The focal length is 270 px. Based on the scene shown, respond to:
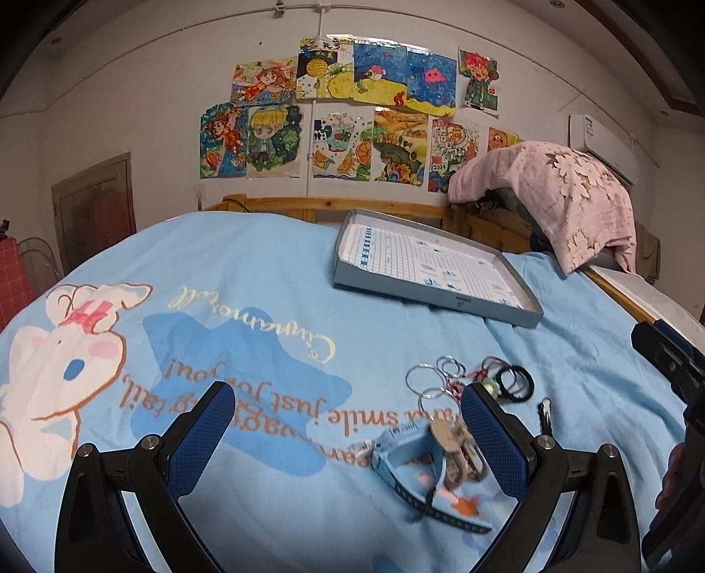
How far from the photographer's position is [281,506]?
0.128m

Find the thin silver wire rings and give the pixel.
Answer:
[430,384]

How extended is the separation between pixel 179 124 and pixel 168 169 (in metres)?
0.240

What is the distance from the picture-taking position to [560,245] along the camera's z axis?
47.9cm

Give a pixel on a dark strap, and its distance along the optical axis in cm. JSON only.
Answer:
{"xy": [416, 501], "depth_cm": 14.4}

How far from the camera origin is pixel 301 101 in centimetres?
93.5

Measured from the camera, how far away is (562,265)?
1.540 feet

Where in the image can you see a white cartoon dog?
(70,352)

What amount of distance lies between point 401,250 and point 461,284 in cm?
12.5

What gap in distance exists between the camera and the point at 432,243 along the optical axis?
55.2 centimetres

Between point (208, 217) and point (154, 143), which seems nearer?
point (208, 217)

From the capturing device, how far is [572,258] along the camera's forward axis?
45.5 cm

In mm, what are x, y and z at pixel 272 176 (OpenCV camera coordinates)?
(-345, -596, 1100)

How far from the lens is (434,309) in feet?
1.242

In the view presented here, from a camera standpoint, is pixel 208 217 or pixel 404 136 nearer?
pixel 208 217

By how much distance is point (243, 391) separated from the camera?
0.204 m

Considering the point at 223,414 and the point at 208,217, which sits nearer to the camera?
the point at 223,414

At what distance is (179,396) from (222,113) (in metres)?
1.302

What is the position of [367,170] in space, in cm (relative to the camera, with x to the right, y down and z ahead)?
(8.6, -61.7, 112.0)

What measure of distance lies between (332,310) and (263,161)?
1.045 meters
